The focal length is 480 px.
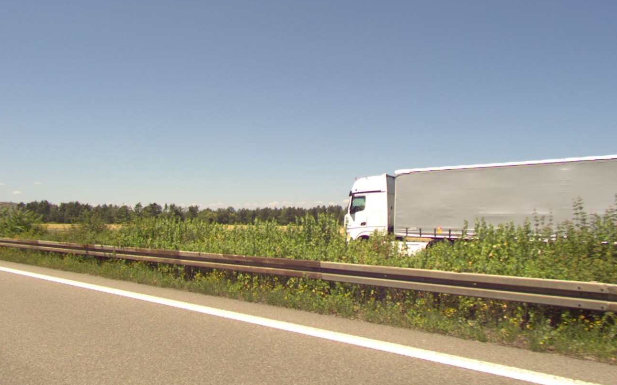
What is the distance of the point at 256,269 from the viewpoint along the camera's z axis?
876 cm

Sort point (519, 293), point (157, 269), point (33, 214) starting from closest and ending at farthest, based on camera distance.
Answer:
point (519, 293) → point (157, 269) → point (33, 214)

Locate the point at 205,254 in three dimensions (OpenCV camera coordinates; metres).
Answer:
(-2.12, 1.24, 9.80)

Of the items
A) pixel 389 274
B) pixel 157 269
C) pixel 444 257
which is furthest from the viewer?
pixel 157 269

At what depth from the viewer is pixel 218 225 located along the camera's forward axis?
12.4m

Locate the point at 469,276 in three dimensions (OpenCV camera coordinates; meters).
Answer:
(2.07, 1.06, 6.13)

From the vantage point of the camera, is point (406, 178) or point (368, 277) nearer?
point (368, 277)

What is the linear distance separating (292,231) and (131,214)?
678cm

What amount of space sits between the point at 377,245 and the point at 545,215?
9.15 feet

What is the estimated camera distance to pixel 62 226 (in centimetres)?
1620

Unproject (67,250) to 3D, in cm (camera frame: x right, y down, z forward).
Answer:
(-721, 170, 1412)

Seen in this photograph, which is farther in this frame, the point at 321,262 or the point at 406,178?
the point at 406,178

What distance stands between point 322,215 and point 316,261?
1.46m

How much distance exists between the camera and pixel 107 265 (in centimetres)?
1228

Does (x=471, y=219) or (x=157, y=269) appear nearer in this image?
(x=471, y=219)

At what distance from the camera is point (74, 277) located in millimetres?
11647

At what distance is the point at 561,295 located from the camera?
215 inches

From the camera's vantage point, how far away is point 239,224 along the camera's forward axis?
39.6 feet

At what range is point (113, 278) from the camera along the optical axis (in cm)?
1126

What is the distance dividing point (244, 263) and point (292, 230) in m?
1.60

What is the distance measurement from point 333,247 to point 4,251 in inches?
553

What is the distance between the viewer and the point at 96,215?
642 inches

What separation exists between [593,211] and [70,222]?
584 inches
